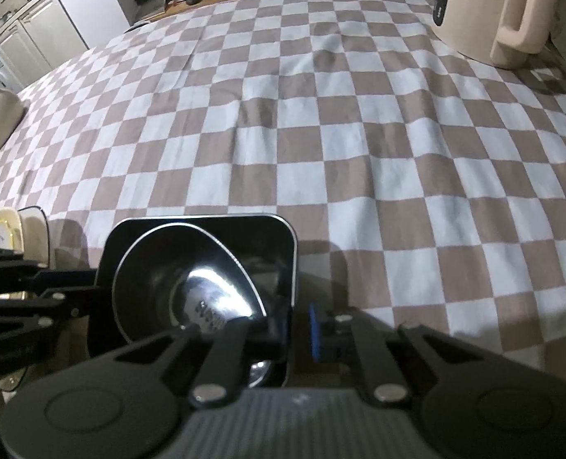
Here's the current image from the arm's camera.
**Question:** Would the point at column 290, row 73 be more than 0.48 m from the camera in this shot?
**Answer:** no

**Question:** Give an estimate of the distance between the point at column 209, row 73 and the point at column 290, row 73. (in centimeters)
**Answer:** I'd say 10.0 cm.

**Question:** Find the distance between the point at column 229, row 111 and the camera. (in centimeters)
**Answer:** Roughly 28.4 cm.

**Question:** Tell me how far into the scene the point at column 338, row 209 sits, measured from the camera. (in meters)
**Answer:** Roughly 0.222 m.

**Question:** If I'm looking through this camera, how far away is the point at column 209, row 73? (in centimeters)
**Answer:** Somewhere near 32.4 cm.

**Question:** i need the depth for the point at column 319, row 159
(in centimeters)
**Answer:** Close to 24.4 cm.

